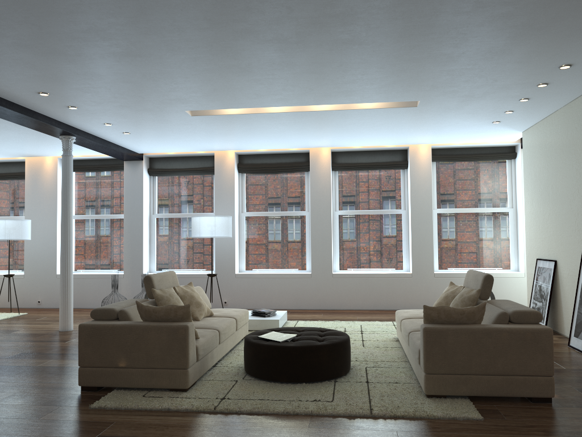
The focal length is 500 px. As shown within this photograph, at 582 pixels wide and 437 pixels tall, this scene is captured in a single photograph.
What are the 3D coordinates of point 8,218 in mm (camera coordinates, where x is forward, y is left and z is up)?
(10534, 5909, 6)

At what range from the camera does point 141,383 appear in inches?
170

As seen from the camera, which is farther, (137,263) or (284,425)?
(137,263)

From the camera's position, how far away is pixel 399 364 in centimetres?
516

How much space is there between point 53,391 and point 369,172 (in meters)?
6.85

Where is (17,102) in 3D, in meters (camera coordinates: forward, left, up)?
(6.10, 3.31, 1.40)

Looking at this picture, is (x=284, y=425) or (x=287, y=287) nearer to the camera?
(x=284, y=425)

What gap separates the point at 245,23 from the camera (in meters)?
3.94

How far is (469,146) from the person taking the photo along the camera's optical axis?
934 centimetres

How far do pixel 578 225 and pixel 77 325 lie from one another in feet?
23.8

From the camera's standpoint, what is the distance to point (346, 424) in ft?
11.7

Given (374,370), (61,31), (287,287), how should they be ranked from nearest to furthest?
(61,31), (374,370), (287,287)

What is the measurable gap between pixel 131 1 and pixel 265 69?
5.56ft

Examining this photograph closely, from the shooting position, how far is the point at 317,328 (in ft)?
17.7

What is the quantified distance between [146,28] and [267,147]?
528 centimetres

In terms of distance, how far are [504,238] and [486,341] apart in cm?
590

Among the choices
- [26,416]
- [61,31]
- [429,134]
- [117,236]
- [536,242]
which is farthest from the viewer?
[117,236]

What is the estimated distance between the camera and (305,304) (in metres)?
9.40

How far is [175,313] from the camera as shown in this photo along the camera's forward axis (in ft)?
14.5

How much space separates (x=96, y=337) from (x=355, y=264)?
6029 millimetres

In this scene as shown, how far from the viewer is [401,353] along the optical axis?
18.5ft

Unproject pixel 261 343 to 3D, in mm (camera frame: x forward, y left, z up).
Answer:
(4636, 274, -1153)
